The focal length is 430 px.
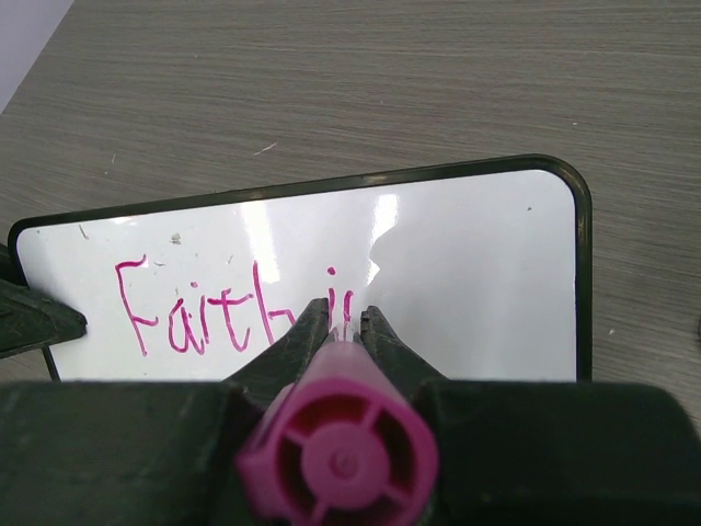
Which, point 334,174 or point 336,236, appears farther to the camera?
point 334,174

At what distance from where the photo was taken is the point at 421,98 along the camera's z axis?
0.36 m

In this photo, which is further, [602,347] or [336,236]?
[602,347]

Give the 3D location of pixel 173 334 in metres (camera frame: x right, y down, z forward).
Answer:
(-0.095, 0.038, 0.226)

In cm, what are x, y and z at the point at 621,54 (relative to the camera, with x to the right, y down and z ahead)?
(20.0, -15.5, 31.5)

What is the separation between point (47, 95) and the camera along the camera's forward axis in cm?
53.9

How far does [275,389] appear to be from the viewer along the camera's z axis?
0.252ft

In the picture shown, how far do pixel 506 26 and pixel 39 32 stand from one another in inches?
24.86

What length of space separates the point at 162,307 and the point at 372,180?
13.2cm

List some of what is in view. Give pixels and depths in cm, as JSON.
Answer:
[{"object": "pink marker", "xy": [341, 454], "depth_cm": 5.0}]

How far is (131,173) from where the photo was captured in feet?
1.44

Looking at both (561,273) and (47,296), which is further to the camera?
(47,296)

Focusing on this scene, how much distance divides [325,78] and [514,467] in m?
0.41

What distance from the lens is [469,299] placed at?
0.577 feet

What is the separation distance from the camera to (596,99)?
309 millimetres

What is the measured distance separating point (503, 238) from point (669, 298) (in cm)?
16.0

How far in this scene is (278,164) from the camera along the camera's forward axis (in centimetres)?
38.2

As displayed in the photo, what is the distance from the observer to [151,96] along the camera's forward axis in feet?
1.55
